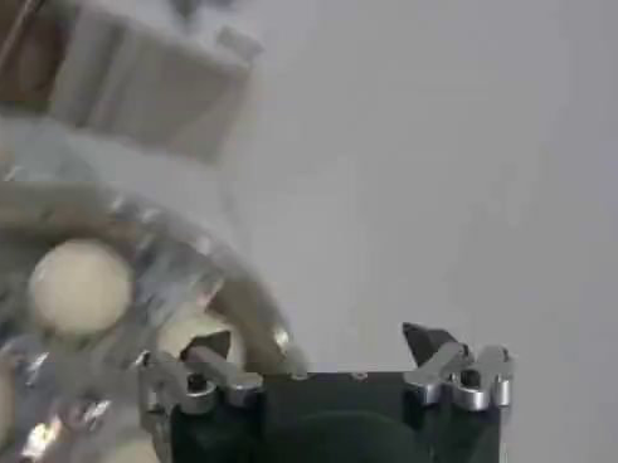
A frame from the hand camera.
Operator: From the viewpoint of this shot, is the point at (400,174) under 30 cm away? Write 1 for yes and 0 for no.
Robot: 0
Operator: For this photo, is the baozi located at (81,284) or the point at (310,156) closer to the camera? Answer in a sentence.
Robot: The nearer one is the baozi located at (81,284).
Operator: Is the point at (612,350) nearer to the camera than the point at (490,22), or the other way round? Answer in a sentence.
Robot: The nearer one is the point at (612,350).
